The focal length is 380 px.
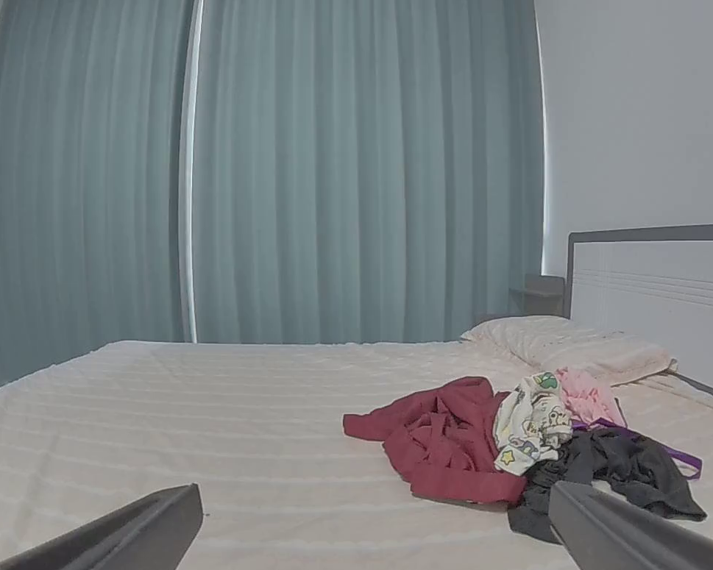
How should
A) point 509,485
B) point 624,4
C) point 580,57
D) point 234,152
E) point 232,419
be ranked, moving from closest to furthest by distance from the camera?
point 509,485 < point 232,419 < point 624,4 < point 580,57 < point 234,152

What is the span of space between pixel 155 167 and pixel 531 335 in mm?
1878

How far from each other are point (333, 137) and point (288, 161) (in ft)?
0.804

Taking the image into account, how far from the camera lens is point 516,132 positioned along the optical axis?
180.1cm

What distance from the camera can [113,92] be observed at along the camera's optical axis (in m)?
1.754

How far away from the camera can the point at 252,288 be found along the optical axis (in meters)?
1.843

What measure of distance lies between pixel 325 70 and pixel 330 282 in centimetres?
105.1

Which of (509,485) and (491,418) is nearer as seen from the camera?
(509,485)

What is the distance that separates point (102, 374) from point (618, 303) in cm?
174.9

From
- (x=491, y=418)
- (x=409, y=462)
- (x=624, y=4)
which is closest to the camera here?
(x=409, y=462)

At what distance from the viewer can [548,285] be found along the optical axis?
1.691m

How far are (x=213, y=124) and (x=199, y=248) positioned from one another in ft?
2.048

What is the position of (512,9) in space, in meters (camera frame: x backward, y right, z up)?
(-1.728, 0.832, 1.519)

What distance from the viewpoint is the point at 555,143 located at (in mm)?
1670

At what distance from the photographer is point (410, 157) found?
179.9cm

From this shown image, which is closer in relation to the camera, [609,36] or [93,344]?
[609,36]

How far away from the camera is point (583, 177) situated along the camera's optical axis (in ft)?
4.720

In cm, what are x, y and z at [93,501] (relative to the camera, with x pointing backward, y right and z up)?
(-46.3, -40.5, -32.3)

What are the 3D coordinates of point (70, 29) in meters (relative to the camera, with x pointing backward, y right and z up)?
(-1.714, -1.709, 1.533)

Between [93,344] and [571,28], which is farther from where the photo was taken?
[93,344]

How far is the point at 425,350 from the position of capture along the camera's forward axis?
140.0 centimetres

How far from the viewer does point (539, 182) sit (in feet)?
5.951

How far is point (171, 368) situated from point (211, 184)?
0.994 meters
